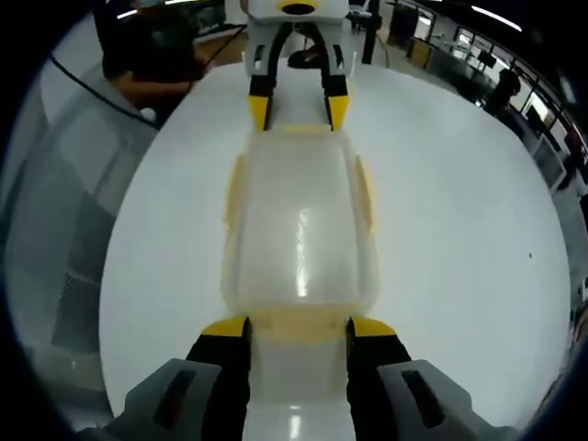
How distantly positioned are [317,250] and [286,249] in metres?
0.023

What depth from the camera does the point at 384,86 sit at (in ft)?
0.904

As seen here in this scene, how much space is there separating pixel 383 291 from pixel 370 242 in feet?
0.131

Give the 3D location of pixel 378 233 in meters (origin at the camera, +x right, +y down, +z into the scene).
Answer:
(0.066, 0.006, 0.148)

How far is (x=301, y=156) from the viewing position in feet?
0.593

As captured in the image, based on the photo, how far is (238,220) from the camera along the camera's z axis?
5.99 inches

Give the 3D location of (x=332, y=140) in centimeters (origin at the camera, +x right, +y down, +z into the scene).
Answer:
(3.8, -9.3, 19.2)

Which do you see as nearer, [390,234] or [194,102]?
[390,234]

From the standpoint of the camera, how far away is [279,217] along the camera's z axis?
153 millimetres

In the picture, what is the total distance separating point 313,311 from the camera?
4.76 inches

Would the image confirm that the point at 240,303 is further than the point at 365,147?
No

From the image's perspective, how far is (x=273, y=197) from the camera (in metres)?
0.161

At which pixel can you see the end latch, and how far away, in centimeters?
[296, 323], 11.7 centimeters

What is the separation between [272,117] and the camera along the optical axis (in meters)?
0.212

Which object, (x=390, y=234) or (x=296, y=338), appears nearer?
(x=296, y=338)

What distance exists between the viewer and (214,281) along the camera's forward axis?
0.432ft

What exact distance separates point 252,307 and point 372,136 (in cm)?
21.5

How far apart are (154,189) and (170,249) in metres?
0.081
